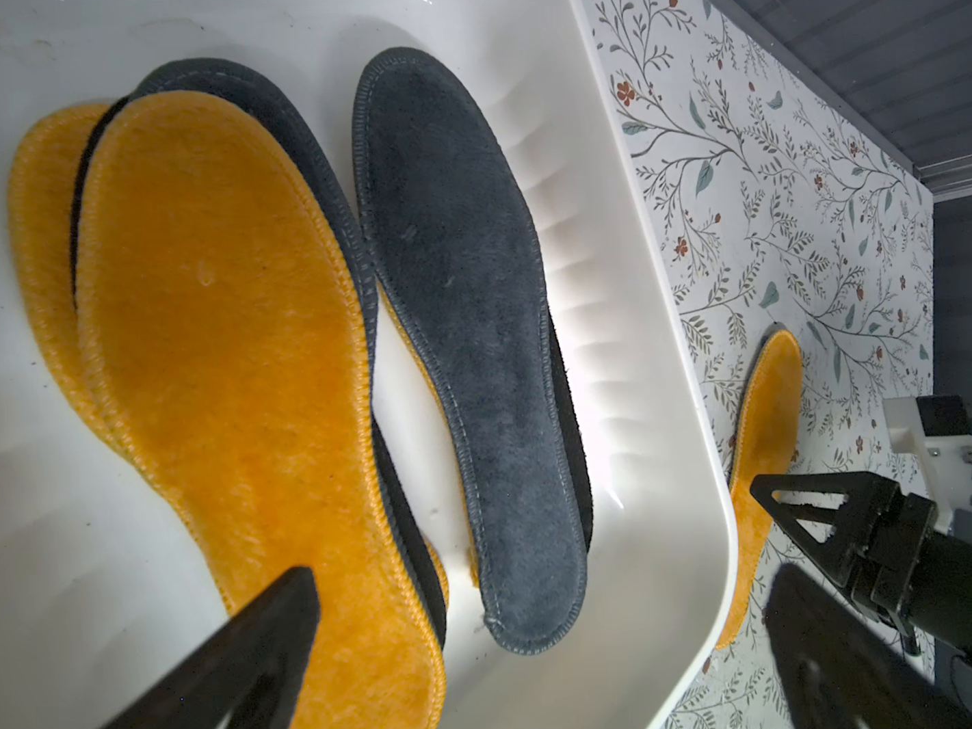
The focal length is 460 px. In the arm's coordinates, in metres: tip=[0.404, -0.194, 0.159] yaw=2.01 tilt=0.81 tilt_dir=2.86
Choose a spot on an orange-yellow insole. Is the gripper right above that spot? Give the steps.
Orange-yellow insole: at (770, 407)
Spot straight below the gripper: (387, 489)
Error right in the image: about 0.313 m
Error up in the image: about 0.017 m
Image right, in the arm's axes = (cos(yaw), sin(yaw)) = (cos(2.01), sin(2.01)) = (-0.425, 0.905)
Image up, in the arm's axes = (-sin(yaw), cos(yaw)) = (-0.905, -0.425)
Move = error right * image right + error up * image up = 0.313 * (-0.425, 0.905) + 0.017 * (-0.905, -0.425) = (-0.148, 0.276) m
New position = tip + move = (0.404, -0.194) + (-0.148, 0.276) = (0.256, 0.082) m
Length of the move = sqrt((-0.148)^2 + 0.276^2) = 0.313 m
Lined up (within 0.02 m)? 0.313 >= 0.02, so no
